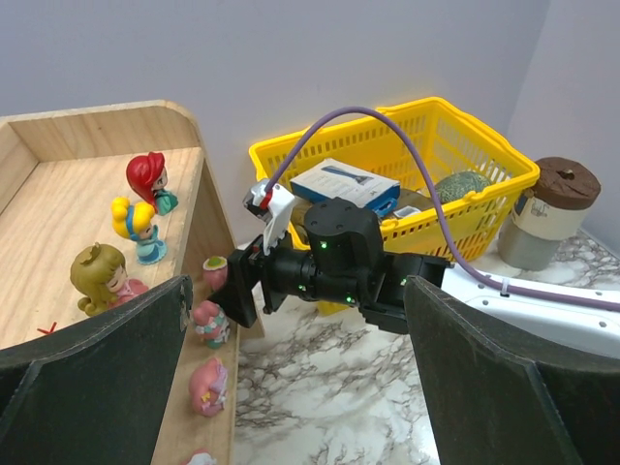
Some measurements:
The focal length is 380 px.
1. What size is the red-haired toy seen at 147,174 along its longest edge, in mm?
54 millimetres
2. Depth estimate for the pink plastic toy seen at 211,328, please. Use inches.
17.8 inches
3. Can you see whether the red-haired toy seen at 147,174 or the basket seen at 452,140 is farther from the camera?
the basket
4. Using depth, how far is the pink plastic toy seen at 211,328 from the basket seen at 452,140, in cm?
64.9 centimetres
